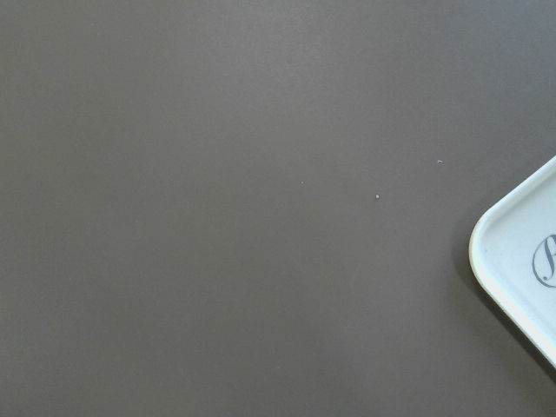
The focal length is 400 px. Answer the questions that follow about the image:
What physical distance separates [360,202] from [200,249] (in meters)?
0.12

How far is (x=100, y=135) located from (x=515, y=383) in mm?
342

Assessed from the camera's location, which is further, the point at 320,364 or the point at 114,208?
the point at 114,208

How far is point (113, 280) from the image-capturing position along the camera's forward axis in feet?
1.01

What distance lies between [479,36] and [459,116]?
57mm

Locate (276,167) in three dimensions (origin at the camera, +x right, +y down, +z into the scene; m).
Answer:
(-0.002, -0.029, 0.290)

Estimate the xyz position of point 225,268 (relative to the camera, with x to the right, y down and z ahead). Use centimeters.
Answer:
(-3.9, 4.4, 29.0)

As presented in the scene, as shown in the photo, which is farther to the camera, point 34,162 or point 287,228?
point 34,162

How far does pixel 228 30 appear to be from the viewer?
0.31 meters

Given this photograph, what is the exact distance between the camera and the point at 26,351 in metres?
0.32

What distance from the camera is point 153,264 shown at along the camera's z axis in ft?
0.99

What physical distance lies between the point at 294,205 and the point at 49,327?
216mm

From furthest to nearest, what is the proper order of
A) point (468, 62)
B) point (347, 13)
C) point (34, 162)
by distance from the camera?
point (34, 162) > point (347, 13) > point (468, 62)

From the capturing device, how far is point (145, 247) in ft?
1.00

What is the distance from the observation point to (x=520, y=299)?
9.63 inches

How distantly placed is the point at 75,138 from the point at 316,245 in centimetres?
21.6

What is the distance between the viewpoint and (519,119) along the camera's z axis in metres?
0.26

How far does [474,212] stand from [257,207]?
14.5cm

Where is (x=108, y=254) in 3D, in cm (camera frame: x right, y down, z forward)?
(-13.3, 3.7, 31.1)

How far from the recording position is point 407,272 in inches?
10.38

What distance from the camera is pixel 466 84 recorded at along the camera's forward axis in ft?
0.88

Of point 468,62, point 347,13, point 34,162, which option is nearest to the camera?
point 468,62

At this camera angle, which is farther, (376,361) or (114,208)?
(114,208)
